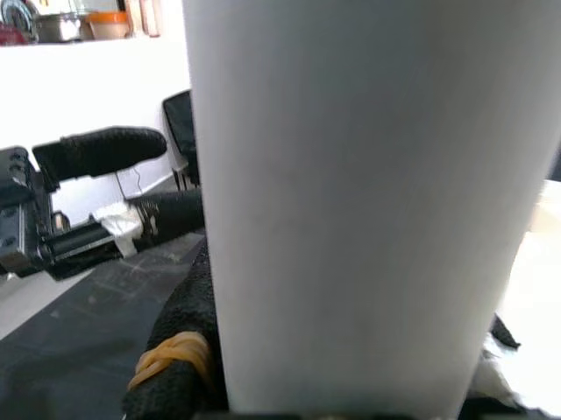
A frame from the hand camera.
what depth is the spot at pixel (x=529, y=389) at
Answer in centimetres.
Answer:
6.5 centimetres
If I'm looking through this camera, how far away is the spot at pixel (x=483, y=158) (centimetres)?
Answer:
4.5 centimetres
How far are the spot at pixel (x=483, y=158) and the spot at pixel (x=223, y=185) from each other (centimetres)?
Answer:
3.6 centimetres
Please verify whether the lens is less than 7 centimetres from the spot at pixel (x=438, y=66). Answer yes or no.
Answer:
Yes
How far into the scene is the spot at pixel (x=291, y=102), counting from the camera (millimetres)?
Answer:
45 millimetres
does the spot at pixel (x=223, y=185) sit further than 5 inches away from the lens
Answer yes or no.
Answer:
No
